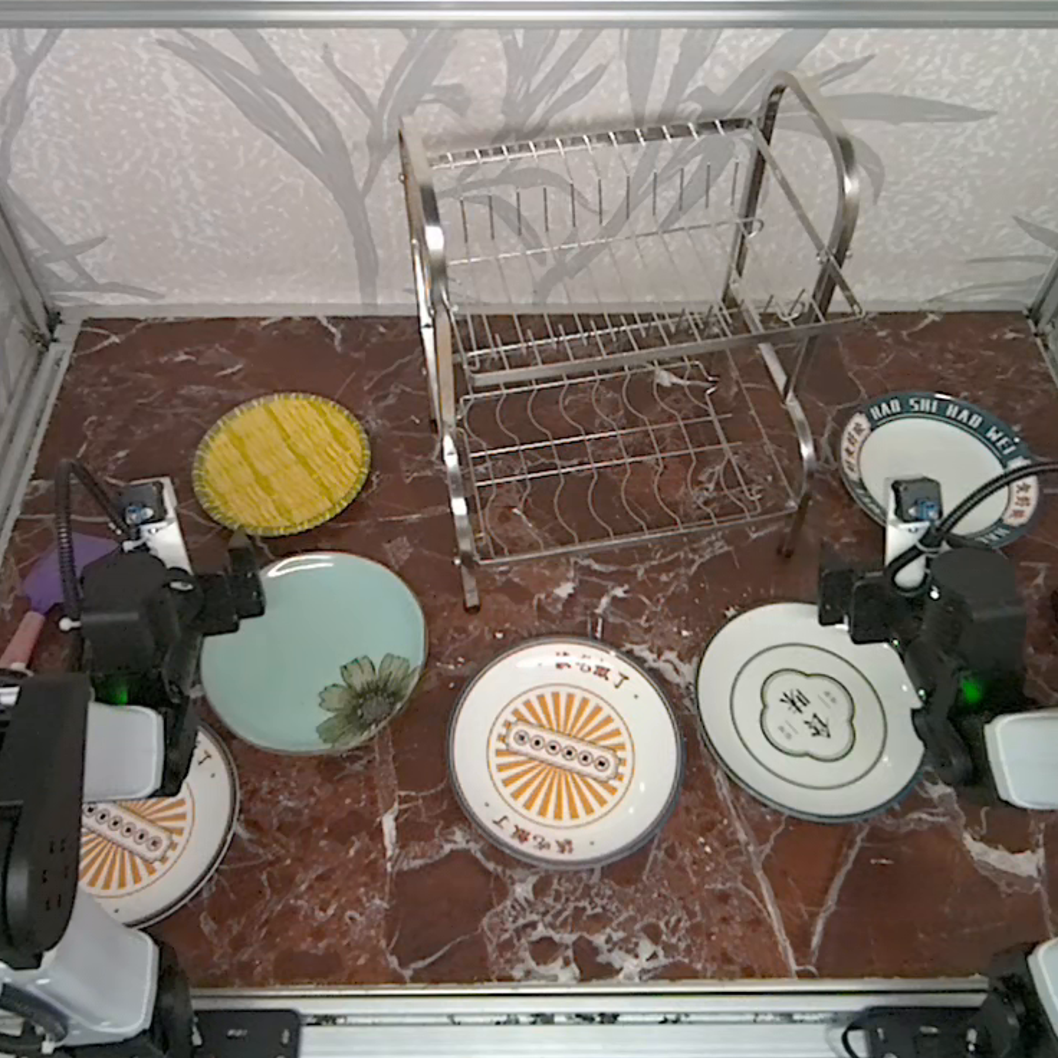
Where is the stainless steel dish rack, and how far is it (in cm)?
(615, 357), 75.9 cm
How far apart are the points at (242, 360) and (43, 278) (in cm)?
26.2
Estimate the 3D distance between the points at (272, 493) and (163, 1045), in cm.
51.0
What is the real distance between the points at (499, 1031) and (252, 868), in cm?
22.7
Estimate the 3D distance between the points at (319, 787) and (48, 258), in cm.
69.8
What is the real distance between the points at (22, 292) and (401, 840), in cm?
78.1
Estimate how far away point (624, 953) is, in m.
0.806
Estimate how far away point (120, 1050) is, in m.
0.639
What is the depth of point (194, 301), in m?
1.280
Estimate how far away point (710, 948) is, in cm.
80.9
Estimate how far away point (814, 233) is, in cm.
84.2
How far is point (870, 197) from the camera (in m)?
1.179
